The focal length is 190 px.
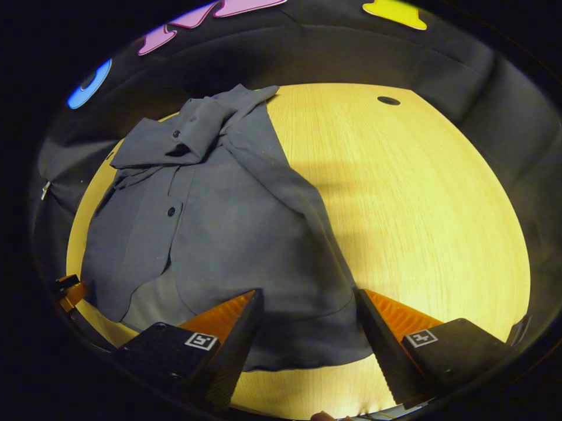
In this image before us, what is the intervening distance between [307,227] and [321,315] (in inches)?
3.62

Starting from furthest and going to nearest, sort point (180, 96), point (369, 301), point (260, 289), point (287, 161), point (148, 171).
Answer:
point (180, 96)
point (148, 171)
point (287, 161)
point (260, 289)
point (369, 301)

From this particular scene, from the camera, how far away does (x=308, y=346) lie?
0.373ft

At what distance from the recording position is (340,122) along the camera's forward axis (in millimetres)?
277

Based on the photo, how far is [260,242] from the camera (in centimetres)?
17.8

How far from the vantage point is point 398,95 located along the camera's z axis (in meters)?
0.334

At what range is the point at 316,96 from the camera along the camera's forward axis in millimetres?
358

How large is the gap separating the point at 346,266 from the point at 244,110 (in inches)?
13.65

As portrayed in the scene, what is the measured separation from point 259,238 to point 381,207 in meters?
0.133

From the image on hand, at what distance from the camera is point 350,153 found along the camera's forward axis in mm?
231

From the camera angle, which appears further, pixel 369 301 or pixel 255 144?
pixel 255 144

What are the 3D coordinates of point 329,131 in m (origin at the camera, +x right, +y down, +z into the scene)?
(0.074, -0.144, 0.266)

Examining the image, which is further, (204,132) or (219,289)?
(204,132)

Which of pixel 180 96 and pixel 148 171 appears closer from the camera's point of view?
pixel 148 171

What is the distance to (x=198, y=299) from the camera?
0.154 m

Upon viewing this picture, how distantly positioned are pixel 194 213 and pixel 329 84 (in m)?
0.499

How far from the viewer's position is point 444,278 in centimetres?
12.0

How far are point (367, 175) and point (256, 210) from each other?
13.9 cm

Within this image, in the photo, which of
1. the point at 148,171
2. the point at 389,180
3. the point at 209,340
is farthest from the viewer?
the point at 148,171

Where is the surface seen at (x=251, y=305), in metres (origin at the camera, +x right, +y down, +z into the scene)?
(-0.024, 0.078, 0.119)

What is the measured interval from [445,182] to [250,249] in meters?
0.263

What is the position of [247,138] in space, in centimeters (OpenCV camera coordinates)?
(-5.4, -12.5, 26.5)

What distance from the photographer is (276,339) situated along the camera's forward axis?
0.402 feet
